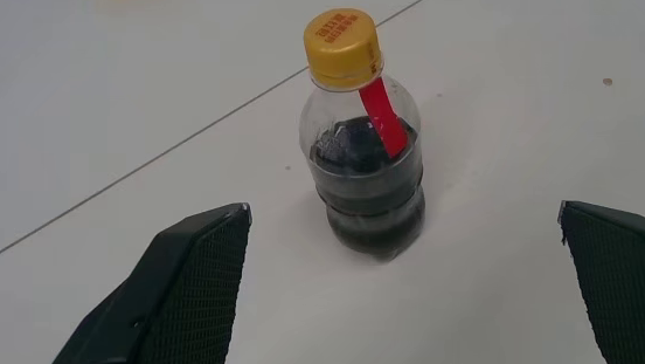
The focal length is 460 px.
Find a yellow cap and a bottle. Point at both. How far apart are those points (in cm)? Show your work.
Yellow cap: at (341, 46), depth ≈ 16.9 cm
Bottle: at (360, 124), depth ≈ 20.1 cm
Gap in the image plane ≈ 2.6 cm
Depth gap = 20.1 - 16.9 = 3.2 cm
Total distance = √(gap in the image plane² + depth gap²) = √(2.6² + 3.2²) = 4.1 cm
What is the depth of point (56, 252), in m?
0.303
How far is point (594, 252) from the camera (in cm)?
8.9
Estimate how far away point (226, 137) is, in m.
0.343
